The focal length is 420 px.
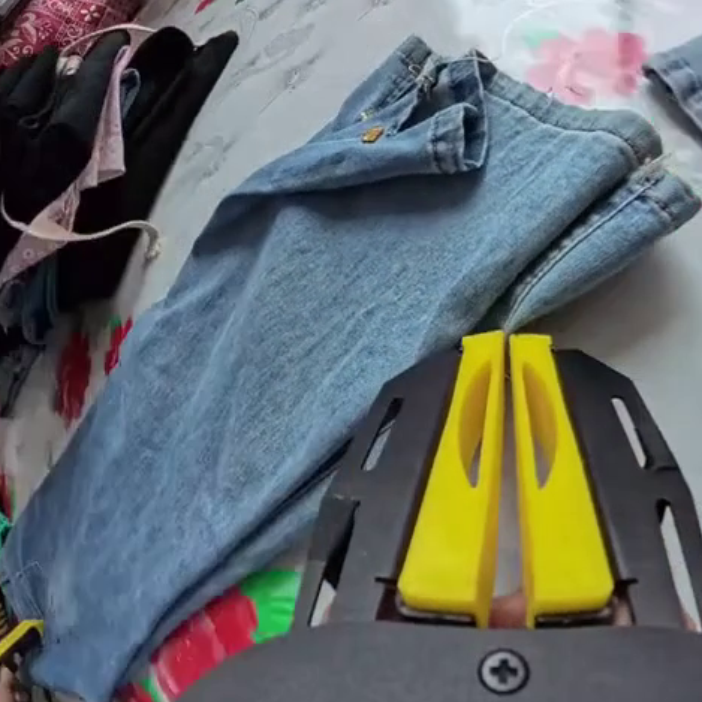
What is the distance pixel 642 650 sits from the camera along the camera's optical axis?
37mm

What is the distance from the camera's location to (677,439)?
0.501 ft

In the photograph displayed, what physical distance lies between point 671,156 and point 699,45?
90mm

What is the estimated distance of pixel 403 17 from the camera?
0.34 m

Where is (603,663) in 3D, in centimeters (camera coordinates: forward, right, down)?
(3.8, 2.8, 4.1)

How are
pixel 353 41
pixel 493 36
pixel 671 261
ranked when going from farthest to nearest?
pixel 353 41
pixel 493 36
pixel 671 261

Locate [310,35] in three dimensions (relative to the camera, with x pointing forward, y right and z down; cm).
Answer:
(43.1, -7.5, -36.7)

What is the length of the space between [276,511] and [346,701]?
230mm

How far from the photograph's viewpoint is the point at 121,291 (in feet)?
1.73

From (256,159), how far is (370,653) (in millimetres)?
434

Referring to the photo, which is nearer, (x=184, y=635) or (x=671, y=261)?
(x=671, y=261)

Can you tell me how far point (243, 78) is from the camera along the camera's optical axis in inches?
19.45

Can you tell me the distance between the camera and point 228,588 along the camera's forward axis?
302mm

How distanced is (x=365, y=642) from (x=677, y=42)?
35.3 centimetres

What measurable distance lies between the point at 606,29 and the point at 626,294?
8.51 inches

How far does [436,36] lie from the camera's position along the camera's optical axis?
307mm

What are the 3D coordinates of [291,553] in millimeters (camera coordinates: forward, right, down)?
(273, -47, 134)

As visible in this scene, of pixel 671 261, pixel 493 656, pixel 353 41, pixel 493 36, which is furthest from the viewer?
pixel 353 41

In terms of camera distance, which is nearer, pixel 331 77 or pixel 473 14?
pixel 473 14

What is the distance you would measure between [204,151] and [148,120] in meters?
0.11

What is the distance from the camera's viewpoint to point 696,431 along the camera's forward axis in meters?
0.15

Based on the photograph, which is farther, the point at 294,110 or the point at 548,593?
the point at 294,110

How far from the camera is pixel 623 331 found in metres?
0.18
